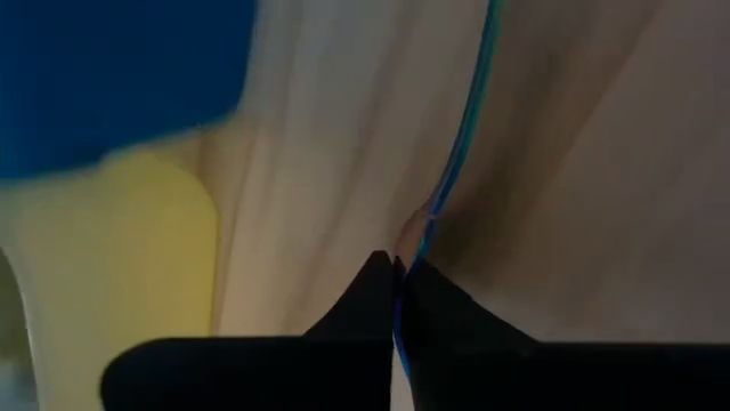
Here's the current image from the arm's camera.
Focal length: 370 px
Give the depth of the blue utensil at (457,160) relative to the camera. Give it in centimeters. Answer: 9.8 cm
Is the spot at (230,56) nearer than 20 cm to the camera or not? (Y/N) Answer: Y
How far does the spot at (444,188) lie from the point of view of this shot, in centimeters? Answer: 10.2 cm
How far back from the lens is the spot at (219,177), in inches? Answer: 5.6 in
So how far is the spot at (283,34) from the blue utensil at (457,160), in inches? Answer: 2.6 in
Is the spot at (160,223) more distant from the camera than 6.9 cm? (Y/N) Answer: Y
